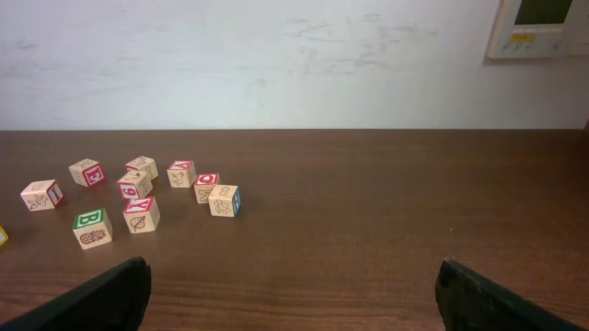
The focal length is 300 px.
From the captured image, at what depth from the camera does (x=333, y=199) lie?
42.3 cm

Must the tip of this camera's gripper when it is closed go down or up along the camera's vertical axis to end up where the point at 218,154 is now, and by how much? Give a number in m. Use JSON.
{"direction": "up", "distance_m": 0.052}

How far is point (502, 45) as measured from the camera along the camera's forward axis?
538mm

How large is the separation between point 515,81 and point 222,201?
604 mm

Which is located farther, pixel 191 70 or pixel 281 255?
pixel 191 70

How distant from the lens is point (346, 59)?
573mm

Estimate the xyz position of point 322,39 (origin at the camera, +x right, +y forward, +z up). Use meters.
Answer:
(0.058, 0.557, 0.233)

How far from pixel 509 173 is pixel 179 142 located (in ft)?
1.942

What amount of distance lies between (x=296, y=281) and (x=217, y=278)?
81mm

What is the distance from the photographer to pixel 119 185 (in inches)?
16.39

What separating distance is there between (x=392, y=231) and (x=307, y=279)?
0.420ft

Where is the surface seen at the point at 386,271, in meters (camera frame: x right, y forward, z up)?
(0.098, 0.310, -0.112)

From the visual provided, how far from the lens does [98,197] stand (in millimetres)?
434

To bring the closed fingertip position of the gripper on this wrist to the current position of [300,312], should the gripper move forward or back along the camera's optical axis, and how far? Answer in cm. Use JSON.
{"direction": "forward", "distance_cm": 17.6}

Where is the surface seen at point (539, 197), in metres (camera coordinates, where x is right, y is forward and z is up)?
(0.351, 0.418, -0.046)

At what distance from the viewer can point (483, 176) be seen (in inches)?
18.49

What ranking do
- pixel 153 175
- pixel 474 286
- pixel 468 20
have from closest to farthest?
pixel 474 286 → pixel 153 175 → pixel 468 20

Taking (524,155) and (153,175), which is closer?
(153,175)

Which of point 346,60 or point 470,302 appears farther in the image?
point 346,60

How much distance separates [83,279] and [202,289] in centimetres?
12.8

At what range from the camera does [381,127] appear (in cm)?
64.1

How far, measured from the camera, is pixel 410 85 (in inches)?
23.38

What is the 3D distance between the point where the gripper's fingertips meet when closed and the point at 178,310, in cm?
23.0

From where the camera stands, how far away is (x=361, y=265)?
0.318 metres

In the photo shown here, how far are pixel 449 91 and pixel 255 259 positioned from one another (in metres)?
0.513

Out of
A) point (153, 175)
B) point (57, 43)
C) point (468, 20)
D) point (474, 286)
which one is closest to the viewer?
point (474, 286)

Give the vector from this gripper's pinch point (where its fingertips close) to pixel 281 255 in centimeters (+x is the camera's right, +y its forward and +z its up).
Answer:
(-1.2, 23.8, -6.6)
